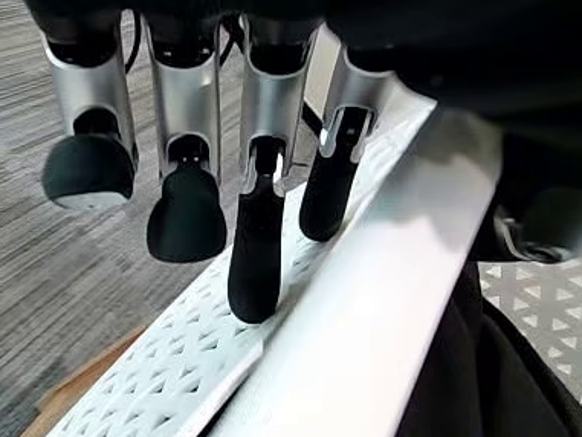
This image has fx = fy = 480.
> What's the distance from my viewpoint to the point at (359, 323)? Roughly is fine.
The depth is 80 millimeters.
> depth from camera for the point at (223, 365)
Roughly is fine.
The camera is 135 millimeters from the point at (223, 365).
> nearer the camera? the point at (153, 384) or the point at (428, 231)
That's the point at (428, 231).
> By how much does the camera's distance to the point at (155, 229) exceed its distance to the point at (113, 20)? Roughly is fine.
50 millimeters behind.
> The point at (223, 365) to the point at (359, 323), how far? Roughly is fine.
It's about 68 millimeters.
